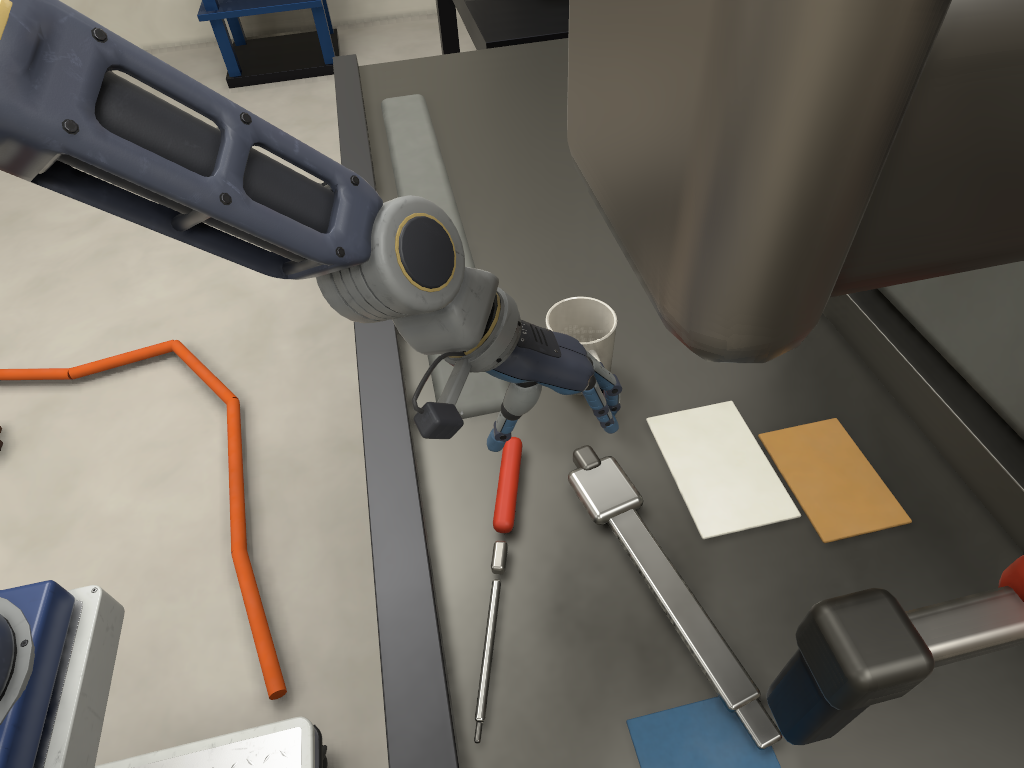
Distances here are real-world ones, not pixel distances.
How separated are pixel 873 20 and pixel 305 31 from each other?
14.905 ft

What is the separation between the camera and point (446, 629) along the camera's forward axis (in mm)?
555

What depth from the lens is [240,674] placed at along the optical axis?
1.369m

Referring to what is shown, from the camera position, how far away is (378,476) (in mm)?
636

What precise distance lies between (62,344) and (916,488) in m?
2.392

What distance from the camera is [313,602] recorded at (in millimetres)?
1470

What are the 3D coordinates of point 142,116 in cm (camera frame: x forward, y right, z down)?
(28.5, -16.3, -11.8)

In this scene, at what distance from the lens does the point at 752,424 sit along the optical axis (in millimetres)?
689

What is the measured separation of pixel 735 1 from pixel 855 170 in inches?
2.12

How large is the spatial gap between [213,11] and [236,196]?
3603 millimetres

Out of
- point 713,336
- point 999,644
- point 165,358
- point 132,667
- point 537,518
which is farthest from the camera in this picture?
point 165,358

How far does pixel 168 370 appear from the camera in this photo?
6.568 ft

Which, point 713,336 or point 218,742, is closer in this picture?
point 713,336

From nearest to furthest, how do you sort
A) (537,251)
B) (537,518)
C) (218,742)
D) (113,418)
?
1. (537,518)
2. (537,251)
3. (218,742)
4. (113,418)

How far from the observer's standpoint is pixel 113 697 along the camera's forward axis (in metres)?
1.350

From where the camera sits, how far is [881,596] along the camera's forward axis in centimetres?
35.5

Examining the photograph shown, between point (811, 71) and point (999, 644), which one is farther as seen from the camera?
point (999, 644)

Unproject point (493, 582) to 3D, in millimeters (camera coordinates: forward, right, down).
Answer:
(574, -16, 177)

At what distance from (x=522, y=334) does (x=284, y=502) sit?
4.488 feet

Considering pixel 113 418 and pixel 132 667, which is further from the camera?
pixel 113 418

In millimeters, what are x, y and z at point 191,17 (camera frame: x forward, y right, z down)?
(3792, -1888, -2158)

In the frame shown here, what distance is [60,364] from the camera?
6.703 ft

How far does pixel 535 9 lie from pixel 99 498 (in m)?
1.764
